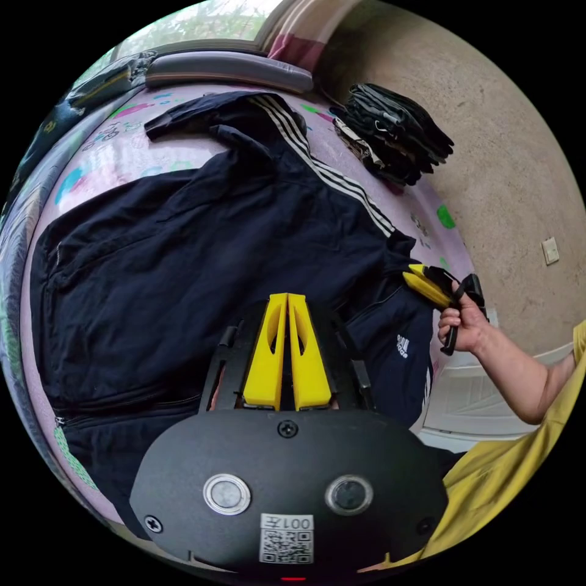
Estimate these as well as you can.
- is the camera less than 0.11 meters away from the point at [409, 350]
- no
- Where along the depth axis is the point at [392, 397], counting from the camera?
- roughly 0.239 meters
- What's the distance from my viewpoint to the point at [347, 264]?
- roughly 0.276 meters
